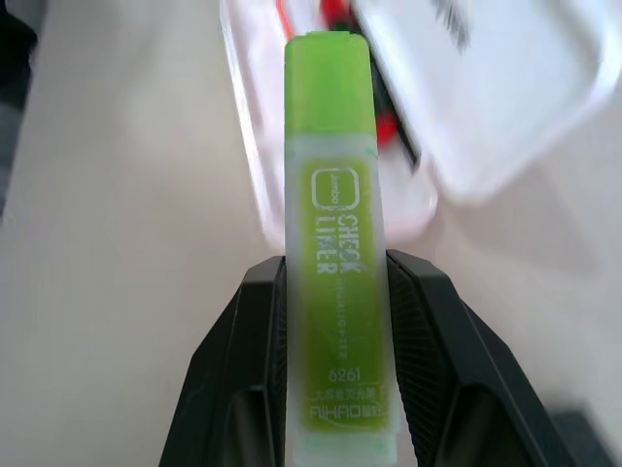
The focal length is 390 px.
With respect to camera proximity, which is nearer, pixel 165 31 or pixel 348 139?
pixel 348 139

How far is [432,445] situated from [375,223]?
0.047m

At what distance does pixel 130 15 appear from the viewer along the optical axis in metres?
0.249

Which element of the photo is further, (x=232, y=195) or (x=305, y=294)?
(x=232, y=195)

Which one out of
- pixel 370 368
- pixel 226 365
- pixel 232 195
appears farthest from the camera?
pixel 232 195

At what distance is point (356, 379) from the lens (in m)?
0.082

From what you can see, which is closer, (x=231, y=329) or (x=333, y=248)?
(x=231, y=329)

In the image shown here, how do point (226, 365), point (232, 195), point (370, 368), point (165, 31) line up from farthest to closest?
point (165, 31), point (232, 195), point (370, 368), point (226, 365)

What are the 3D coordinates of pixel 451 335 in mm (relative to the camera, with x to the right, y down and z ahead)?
(23, 16, 62)

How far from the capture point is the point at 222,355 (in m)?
0.063

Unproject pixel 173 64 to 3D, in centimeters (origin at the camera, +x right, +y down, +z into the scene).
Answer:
(-8.1, -10.3, 23.2)

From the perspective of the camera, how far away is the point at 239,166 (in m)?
0.199

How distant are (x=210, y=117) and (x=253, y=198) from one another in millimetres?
61

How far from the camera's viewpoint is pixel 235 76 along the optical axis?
23.0 centimetres

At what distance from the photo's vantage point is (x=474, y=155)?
0.170m

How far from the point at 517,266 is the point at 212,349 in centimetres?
16.9

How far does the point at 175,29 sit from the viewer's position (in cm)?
24.7

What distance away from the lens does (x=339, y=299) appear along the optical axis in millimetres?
85

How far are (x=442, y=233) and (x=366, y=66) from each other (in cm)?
10.8

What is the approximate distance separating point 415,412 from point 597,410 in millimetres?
126

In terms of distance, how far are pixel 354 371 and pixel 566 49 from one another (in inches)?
4.90

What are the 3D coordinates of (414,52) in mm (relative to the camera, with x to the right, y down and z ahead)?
(57, -96, 200)

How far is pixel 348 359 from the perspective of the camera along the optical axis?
3.26 inches
